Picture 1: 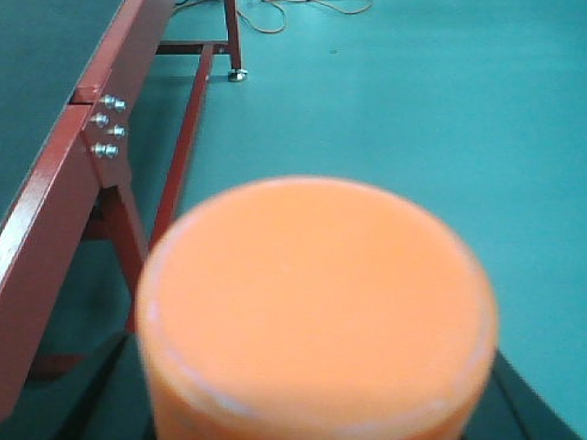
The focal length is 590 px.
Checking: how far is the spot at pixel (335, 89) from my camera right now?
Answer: It's about 2097 millimetres away.
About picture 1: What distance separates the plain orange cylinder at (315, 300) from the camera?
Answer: Roughly 82 millimetres.
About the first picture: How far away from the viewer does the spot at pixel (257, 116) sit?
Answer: Depth: 1990 millimetres.
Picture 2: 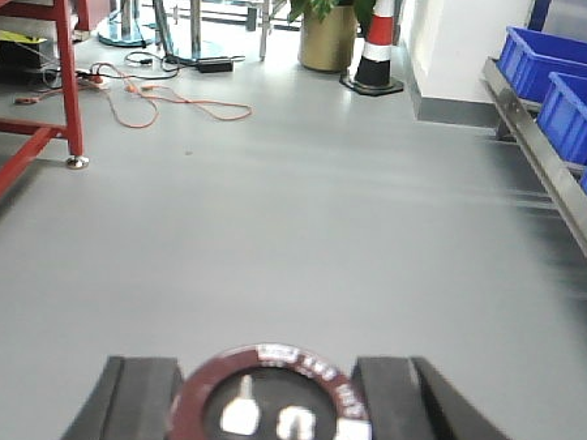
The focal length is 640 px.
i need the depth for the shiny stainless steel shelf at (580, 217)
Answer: 1664 millimetres, roughly.
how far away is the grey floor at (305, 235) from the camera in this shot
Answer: Maybe 2040 millimetres.
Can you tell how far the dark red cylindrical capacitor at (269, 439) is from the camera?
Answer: Close to 95 millimetres.
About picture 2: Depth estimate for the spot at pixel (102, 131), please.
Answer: Looks like 2502 millimetres.
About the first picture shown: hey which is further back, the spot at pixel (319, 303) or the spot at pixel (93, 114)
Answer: The spot at pixel (93, 114) is further.
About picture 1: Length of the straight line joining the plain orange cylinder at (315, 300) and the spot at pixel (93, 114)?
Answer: 701 millimetres or so.
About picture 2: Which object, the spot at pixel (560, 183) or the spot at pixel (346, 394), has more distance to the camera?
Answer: That's the spot at pixel (560, 183).
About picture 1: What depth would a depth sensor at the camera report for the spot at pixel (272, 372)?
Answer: Depth: 74 millimetres.
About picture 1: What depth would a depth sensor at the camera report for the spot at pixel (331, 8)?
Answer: 2546 millimetres.
